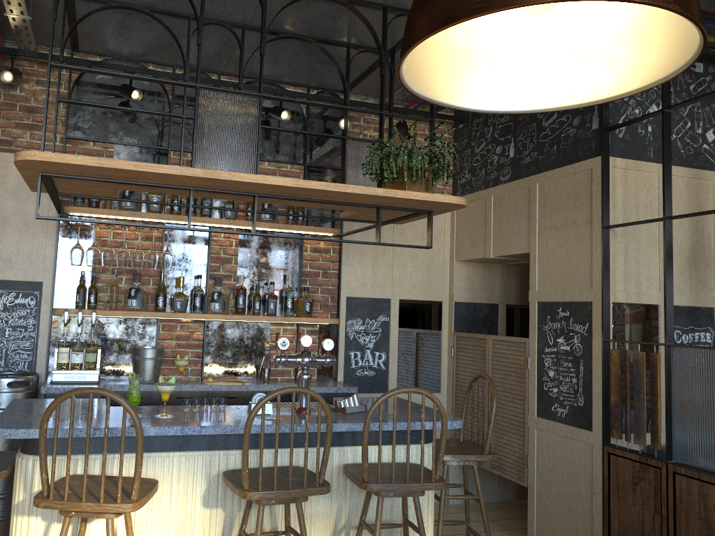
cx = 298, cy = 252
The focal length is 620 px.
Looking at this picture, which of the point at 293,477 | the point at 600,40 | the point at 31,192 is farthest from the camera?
the point at 31,192

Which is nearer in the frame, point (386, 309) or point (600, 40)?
point (600, 40)

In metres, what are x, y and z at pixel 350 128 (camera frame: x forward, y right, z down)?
(5.08, 0.42, -1.02)

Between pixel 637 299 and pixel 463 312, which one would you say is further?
pixel 463 312

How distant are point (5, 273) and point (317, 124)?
8.43ft

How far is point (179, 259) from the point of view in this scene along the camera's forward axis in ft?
15.0

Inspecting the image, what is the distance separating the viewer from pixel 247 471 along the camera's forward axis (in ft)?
8.60

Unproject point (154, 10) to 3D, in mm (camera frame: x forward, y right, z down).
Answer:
(3769, -888, -1479)

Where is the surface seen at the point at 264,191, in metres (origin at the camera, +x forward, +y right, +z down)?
(3.22, -0.18, -0.32)

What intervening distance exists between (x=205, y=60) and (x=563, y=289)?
2961 mm

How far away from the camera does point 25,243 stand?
425 cm

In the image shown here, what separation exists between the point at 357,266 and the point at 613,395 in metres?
2.11

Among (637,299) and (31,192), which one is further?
(31,192)

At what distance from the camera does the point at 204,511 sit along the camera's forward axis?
9.57 ft

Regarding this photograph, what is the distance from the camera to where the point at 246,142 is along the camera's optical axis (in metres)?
3.30

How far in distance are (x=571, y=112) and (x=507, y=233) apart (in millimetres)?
964

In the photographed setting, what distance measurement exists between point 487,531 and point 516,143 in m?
2.65

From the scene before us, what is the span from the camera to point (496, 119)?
479cm

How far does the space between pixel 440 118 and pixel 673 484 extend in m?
3.11

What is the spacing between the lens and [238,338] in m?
4.66

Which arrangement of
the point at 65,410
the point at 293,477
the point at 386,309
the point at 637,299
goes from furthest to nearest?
the point at 386,309
the point at 637,299
the point at 65,410
the point at 293,477

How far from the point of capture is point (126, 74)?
3115 mm

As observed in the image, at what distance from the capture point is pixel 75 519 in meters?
2.74
